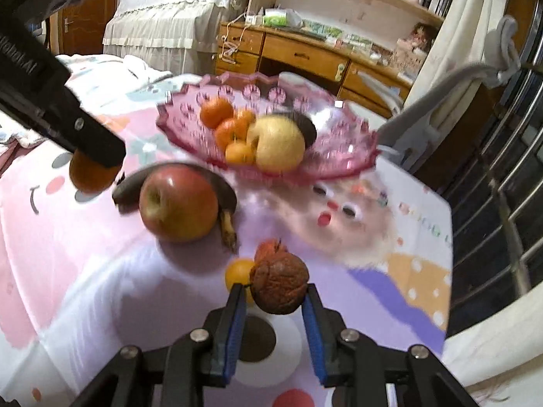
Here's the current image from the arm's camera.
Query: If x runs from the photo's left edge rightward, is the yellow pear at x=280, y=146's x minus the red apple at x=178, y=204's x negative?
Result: no
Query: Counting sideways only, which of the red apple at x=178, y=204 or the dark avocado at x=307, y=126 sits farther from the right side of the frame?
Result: the red apple
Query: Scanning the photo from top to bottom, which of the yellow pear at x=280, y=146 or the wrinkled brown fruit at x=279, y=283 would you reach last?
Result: the wrinkled brown fruit
